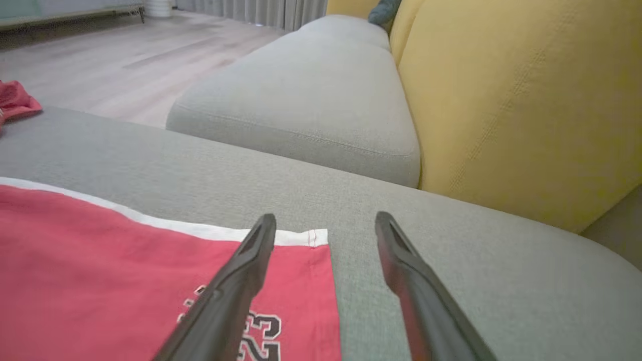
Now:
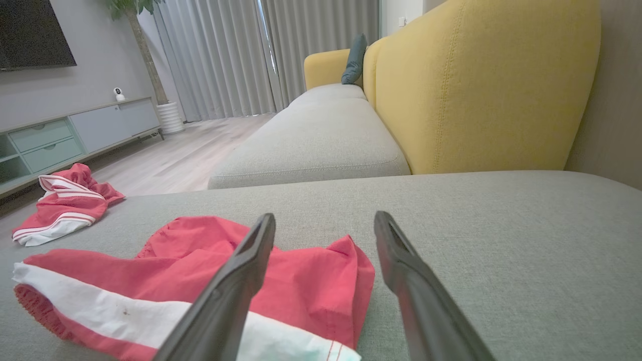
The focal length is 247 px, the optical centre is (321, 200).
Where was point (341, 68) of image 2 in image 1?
[372, 3]
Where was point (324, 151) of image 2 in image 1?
[328, 115]
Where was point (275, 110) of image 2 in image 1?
[283, 26]
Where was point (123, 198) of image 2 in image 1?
[38, 111]
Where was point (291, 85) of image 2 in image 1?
[309, 1]
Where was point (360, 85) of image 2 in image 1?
[387, 31]
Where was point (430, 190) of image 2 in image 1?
[455, 241]
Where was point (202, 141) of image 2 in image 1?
[189, 38]
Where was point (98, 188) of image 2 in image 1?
[1, 90]
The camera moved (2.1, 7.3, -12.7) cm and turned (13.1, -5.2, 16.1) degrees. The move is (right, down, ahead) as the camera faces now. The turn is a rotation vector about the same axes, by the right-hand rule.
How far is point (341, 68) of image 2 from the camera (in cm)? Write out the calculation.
In image 1: (372, 3)
Lens distortion: small
With the camera's turn undone = (372, 3) rotated by (-13.1, 5.2, -16.1) degrees = (344, 72)
Shift in y = 72 - 68 = 4 px, too small to triangulate
Depth ≈ 256.8 cm
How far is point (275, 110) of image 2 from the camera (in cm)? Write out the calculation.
In image 1: (283, 26)
Lens distortion: small
With the camera's turn undone = (283, 26) rotated by (-13.1, 5.2, -16.1) degrees = (275, 113)
Shift in y = 113 - 110 = 3 px, too small to triangulate
Depth ≈ 376.5 cm
